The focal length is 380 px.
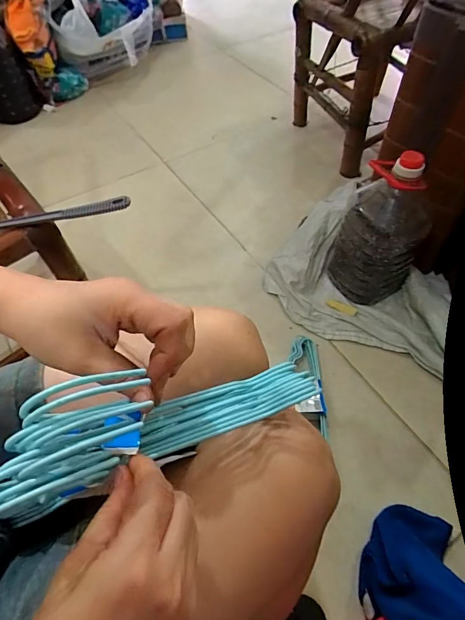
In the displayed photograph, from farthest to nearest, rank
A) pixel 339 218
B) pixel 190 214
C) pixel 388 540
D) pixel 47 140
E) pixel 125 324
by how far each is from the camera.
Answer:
pixel 47 140
pixel 190 214
pixel 339 218
pixel 388 540
pixel 125 324

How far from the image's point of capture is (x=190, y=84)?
146.8 centimetres

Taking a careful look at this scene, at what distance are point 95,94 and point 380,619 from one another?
1.773 meters

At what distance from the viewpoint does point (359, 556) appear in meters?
0.598

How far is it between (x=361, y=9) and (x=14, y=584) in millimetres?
1460

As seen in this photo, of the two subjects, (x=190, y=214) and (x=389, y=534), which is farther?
(x=190, y=214)

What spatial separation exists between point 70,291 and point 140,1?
1.749m

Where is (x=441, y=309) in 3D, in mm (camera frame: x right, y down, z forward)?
(450, -1, 810)

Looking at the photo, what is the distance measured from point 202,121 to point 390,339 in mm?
1041

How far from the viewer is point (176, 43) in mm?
1772

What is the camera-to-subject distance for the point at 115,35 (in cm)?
134.2

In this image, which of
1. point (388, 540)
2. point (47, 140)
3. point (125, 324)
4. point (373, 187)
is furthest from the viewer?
point (47, 140)

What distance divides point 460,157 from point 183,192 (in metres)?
0.717

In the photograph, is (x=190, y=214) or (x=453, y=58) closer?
(x=453, y=58)

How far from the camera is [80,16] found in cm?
124.8

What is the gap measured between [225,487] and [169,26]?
2021 millimetres

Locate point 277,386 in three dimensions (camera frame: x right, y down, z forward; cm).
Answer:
(3.6, 6.1, 29.8)

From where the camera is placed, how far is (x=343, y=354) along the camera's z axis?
32.73 inches

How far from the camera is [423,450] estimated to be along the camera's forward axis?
709mm

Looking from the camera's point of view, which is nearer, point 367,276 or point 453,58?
point 453,58

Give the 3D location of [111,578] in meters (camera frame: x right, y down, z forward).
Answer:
(-0.053, 0.118, 0.166)

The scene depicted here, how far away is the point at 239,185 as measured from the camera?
119.7 centimetres

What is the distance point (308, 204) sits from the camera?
107.6 cm
